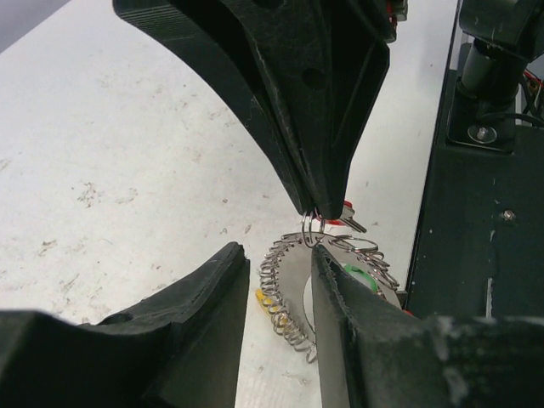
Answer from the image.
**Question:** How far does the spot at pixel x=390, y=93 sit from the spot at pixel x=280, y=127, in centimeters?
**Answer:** 37.3 cm

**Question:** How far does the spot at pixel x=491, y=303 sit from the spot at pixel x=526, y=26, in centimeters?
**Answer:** 25.1 cm

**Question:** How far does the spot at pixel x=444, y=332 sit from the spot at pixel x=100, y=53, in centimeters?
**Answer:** 68.3 cm

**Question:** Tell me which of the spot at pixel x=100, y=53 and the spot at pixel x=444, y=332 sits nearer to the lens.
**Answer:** The spot at pixel x=444, y=332

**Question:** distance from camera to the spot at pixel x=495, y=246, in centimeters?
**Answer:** 32.3 cm

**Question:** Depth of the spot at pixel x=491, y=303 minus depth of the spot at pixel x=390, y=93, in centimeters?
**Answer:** -16.7 cm

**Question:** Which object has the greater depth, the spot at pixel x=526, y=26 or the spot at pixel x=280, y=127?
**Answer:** The spot at pixel x=526, y=26

